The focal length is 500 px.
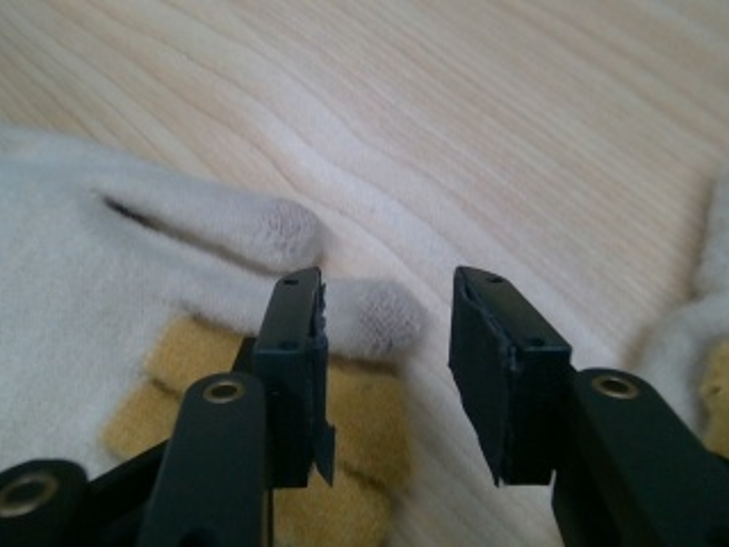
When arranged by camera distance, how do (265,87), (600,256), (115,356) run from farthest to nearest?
1. (265,87)
2. (600,256)
3. (115,356)

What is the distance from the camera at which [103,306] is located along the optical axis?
120 mm

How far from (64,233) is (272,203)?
2.18 inches

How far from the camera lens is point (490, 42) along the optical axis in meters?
0.178

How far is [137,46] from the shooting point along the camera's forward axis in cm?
17.8

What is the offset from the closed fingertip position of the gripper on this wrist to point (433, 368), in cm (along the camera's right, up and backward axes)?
(1.4, -1.8, -1.7)

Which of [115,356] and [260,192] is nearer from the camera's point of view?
[115,356]

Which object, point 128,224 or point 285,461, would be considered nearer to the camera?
point 285,461

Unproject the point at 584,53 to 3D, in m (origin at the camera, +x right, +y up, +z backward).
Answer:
(0.077, 0.077, -0.176)

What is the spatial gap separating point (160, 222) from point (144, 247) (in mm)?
11

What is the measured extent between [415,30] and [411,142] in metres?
0.051

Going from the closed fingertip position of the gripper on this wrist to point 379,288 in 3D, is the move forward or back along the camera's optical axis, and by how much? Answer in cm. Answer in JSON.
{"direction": "forward", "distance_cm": 2.5}

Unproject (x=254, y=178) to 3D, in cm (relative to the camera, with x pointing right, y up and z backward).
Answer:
(-3.5, 3.0, -15.4)

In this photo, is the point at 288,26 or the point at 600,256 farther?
the point at 288,26

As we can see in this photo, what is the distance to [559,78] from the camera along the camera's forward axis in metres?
0.171

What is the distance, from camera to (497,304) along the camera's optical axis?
82 millimetres

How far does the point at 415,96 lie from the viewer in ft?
0.551

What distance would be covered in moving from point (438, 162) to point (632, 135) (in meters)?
0.063

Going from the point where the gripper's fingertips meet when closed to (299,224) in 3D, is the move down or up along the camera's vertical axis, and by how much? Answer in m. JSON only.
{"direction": "up", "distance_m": 0.021}

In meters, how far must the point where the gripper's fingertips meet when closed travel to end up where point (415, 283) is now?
0.029

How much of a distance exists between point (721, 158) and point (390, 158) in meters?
0.103

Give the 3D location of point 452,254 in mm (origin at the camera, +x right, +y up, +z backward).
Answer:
(25, 6, -144)

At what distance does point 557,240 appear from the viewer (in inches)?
5.73

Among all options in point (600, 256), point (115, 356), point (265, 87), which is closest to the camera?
point (115, 356)

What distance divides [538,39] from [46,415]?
191 millimetres

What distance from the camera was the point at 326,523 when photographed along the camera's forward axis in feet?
0.357

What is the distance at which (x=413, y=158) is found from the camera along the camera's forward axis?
158mm
